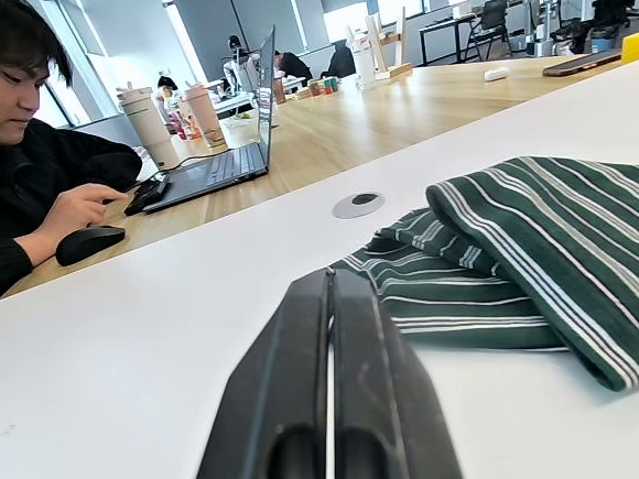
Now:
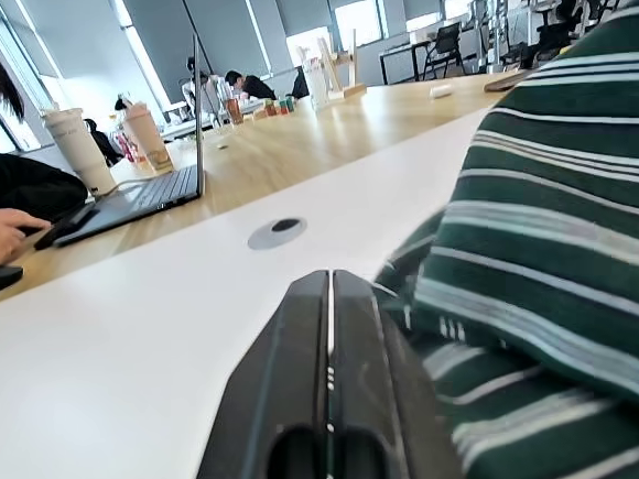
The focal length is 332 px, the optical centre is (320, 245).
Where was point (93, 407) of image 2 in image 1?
[237, 325]
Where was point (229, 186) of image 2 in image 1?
[294, 164]
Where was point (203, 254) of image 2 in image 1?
[291, 220]
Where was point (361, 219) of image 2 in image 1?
hidden
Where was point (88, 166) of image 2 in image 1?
[157, 143]
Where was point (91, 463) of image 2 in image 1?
hidden
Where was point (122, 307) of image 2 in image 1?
[233, 259]
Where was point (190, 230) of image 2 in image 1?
[271, 201]
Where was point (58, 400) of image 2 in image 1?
[206, 321]
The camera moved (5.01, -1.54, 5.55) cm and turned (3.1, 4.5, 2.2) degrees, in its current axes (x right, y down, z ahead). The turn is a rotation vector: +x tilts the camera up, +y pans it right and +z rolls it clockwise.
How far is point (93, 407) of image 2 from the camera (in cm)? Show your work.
Match in image 1: (237, 325)
Lens distortion: small
With the camera's turn undone = (237, 325) rotated by (-3.1, -4.5, -2.2) degrees = (211, 350)
Shift in x = 211 − 93 = 118 px
Pixels from centre = 211 − 320 = -109 px
Depth = (focal length × move right − pixels from centre × move ahead) ÷ shift = (332 × 5.01 − (-109) × 5.55) ÷ 118 = (1663.32 − (-604.95)) ÷ 118 = 2268.27 ÷ 118 = 19.2 cm
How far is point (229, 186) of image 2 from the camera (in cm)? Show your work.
Match in image 1: (294, 164)
Lens distortion: small
With the camera's turn undone = (294, 164) rotated by (-3.1, -4.5, -2.2) degrees = (265, 184)
Shift in x = 265 − 229 = 36 px
Pixels from centre = 265 − 320 = -55 px
Depth = (focal length × move right − pixels from centre × move ahead) ÷ shift = (332 × 5.01 − (-55) × 5.55) ÷ 36 = (1663.32 − (-305.25)) ÷ 36 = 1968.57 ÷ 36 = 54.7 cm
